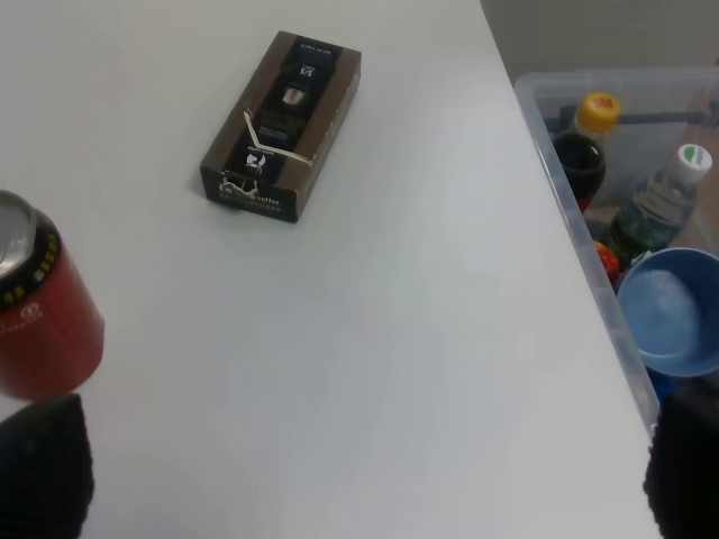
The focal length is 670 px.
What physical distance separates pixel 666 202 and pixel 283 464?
1.455 feet

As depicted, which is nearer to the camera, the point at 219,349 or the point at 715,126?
the point at 219,349

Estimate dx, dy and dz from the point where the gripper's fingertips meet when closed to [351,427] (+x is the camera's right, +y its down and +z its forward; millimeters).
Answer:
(-8, 56, 265)

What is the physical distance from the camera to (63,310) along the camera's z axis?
13.13 inches

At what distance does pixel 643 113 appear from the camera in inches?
24.40

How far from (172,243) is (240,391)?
11.7cm

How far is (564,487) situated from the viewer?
375 millimetres

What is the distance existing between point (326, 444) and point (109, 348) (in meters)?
0.140

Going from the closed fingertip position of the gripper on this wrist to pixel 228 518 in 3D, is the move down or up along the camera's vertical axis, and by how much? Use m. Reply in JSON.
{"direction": "down", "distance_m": 0.095}

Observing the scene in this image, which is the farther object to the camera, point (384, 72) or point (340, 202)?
point (384, 72)

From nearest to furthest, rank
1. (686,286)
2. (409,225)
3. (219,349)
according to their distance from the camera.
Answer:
(219,349)
(409,225)
(686,286)

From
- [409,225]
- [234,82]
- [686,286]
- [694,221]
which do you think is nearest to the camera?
[409,225]

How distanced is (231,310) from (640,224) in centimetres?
42.1

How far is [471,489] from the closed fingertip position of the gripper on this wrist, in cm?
27.1

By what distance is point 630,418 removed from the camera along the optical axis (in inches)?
15.80

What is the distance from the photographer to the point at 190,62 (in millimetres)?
548

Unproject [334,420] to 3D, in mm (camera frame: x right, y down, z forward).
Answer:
(-13, 83, 386)

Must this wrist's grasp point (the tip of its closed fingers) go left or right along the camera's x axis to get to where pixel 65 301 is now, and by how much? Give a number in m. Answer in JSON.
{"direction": "left", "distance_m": 0.146}

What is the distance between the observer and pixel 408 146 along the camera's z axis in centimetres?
51.5

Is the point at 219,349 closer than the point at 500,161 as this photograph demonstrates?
Yes

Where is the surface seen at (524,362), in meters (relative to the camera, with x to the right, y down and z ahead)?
(0.102, 0.054, 0.417)

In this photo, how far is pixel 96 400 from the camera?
382mm

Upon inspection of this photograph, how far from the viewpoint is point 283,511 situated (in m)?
0.356

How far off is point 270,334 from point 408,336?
0.085 meters

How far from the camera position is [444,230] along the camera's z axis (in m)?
0.471

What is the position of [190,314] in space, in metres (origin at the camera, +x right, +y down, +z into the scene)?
(-0.102, 0.025, 0.417)

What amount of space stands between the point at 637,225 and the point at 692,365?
14.3 cm
